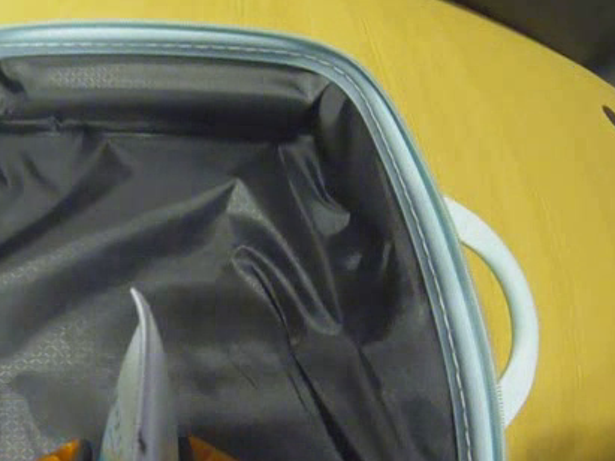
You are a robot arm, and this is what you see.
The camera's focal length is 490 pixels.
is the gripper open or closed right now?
The gripper looks closed.
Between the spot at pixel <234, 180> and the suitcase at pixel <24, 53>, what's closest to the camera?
the suitcase at pixel <24, 53>
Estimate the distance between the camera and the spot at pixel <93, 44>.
approximately 0.201 metres
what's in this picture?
An open pale blue suitcase with a wrinkled dark lining sits on a yellow wood-look surface, with a pointed grey gripper tip at the bottom.
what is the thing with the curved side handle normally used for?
packing and carrying belongings when travelling
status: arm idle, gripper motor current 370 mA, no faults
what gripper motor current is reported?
370 mA
